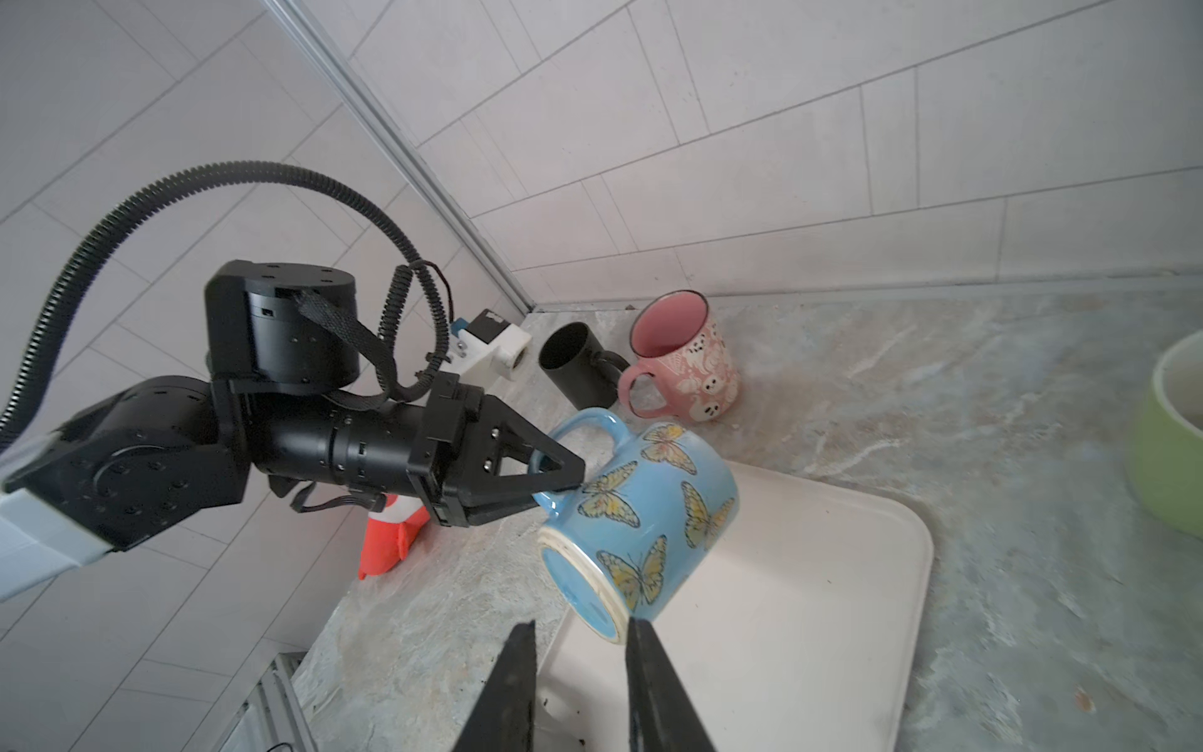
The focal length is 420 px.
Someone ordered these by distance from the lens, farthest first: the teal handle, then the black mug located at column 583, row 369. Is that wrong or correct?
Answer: wrong
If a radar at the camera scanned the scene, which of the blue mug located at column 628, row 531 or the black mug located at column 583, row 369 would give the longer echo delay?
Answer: the black mug
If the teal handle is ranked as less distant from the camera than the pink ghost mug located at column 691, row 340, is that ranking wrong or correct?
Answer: correct
